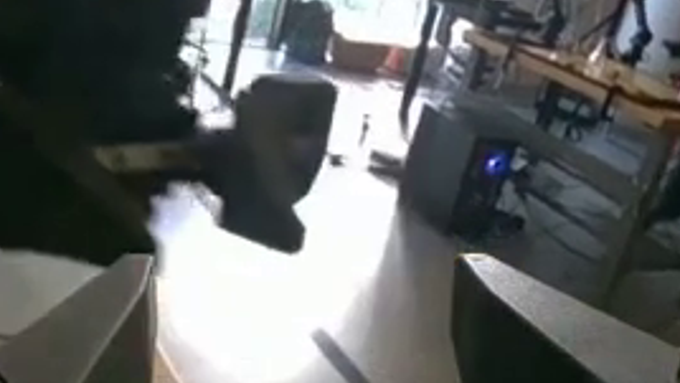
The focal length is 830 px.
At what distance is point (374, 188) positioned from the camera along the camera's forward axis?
13.452 feet

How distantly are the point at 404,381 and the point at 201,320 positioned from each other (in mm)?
658

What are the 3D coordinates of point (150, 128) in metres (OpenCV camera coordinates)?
(-0.077, -0.026, 0.328)

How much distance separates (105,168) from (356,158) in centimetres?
410.8

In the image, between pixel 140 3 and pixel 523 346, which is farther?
pixel 140 3

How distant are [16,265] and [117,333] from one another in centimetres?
269.1

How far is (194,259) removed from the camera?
9.694 feet

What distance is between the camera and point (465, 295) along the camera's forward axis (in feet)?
0.34

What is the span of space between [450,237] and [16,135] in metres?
3.53

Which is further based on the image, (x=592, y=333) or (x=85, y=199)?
(x=85, y=199)

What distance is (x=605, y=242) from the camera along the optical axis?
3.45m

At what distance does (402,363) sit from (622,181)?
1255 millimetres

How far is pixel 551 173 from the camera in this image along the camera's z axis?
3755 mm

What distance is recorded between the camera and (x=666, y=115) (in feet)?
10.33

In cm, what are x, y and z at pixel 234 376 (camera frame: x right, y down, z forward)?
(-31.0, 53.2, 238.3)

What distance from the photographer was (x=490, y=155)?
3.68 meters

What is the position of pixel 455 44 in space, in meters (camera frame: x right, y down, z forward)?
(0.566, -0.743, 4.204)

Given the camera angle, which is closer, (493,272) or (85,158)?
(493,272)

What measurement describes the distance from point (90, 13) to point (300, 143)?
0.10 metres

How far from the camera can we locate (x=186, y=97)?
34.6 centimetres

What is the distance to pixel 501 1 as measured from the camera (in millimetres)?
4074
